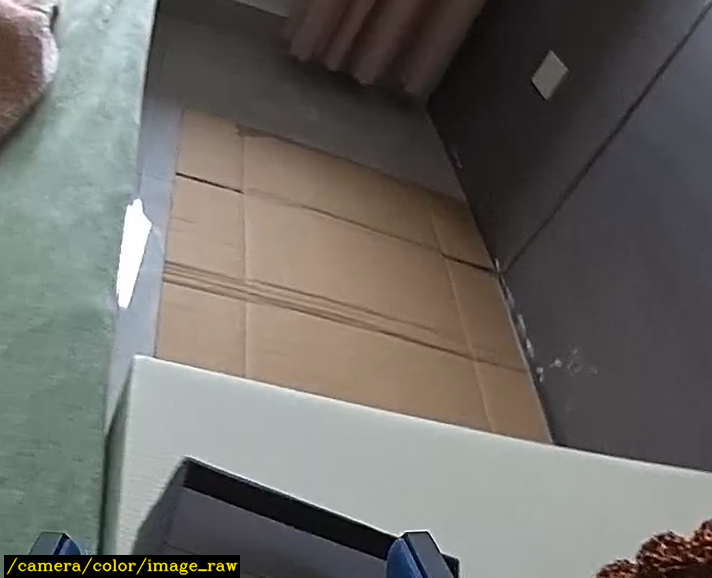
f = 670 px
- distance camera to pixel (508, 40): 153 cm
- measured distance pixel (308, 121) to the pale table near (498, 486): 124 cm
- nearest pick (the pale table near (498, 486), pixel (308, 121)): the pale table near (498, 486)
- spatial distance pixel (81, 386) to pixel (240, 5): 154 cm
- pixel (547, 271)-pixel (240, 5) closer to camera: pixel (547, 271)
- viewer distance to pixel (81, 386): 26 cm
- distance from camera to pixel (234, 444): 28 cm
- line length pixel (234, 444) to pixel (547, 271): 106 cm
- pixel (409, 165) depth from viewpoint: 155 cm
